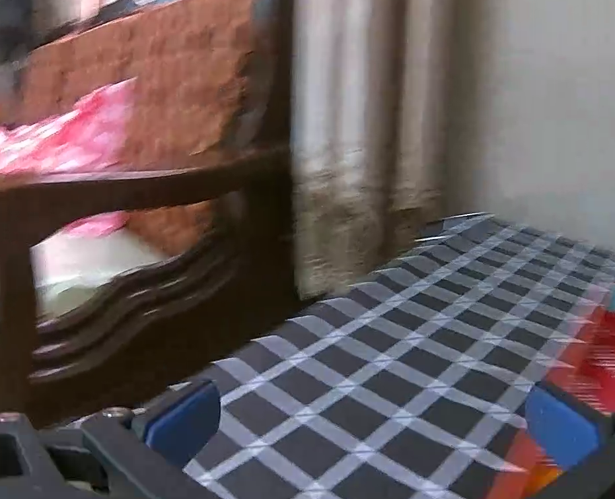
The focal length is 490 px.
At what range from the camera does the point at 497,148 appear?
0.605 metres

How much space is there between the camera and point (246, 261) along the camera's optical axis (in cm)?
72.7

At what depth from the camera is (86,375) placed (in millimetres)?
560

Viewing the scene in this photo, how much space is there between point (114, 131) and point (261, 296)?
502 millimetres

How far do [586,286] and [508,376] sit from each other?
0.601ft

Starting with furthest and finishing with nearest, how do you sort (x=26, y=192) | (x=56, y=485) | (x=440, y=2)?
(x=440, y=2)
(x=26, y=192)
(x=56, y=485)

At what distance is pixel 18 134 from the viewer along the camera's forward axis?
109.8 centimetres

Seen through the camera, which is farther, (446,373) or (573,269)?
(573,269)

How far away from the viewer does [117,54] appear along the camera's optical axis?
1.024 m

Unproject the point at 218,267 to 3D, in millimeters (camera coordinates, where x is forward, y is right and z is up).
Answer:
(718, -131, -26)

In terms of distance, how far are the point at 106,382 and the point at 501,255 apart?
1.646 ft

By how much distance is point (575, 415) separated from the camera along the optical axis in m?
0.095

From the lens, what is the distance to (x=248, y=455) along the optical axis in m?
0.252

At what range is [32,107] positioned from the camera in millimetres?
1534

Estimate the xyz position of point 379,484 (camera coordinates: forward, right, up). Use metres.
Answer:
(0.229, 0.034, -0.119)

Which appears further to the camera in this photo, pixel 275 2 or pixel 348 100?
pixel 275 2

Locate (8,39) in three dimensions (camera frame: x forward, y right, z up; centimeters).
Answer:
(152.3, -118.3, 80.8)

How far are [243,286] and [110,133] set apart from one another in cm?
49.0

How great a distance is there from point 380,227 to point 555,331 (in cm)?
30.5

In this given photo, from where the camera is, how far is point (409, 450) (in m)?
0.250

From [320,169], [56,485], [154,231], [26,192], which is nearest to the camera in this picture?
[56,485]

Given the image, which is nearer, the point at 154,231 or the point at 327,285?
the point at 327,285

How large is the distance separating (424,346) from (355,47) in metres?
0.371
